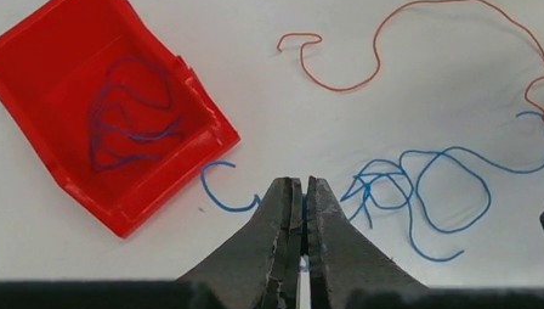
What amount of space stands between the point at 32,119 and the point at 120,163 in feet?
0.26

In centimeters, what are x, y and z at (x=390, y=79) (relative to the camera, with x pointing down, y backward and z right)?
(-6.5, -44.8, 10.3)

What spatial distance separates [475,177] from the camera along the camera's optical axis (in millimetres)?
411

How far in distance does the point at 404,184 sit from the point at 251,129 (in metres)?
0.14

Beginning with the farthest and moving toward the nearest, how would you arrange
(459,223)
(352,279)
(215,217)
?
(215,217) > (459,223) > (352,279)

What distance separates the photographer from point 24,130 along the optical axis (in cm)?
39.5

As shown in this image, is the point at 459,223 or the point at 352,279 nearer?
the point at 352,279

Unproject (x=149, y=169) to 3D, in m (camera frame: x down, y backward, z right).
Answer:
(0.011, -0.408, -0.091)

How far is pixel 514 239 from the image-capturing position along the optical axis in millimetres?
392

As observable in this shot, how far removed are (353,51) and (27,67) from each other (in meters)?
0.28

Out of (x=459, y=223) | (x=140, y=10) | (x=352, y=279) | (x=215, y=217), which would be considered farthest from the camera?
(x=140, y=10)

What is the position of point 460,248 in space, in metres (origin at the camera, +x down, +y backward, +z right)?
(0.072, -0.396, 0.144)

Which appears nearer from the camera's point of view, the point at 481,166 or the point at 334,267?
the point at 334,267

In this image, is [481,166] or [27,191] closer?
[481,166]

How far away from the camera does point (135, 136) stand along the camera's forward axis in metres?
0.46

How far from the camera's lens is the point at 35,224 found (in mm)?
458

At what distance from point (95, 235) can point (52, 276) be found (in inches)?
1.78

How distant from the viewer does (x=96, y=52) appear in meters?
0.49

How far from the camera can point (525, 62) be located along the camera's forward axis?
434 mm

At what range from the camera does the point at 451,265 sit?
0.39 metres

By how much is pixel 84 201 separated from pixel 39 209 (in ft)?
0.32

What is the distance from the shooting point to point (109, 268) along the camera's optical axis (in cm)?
43.6
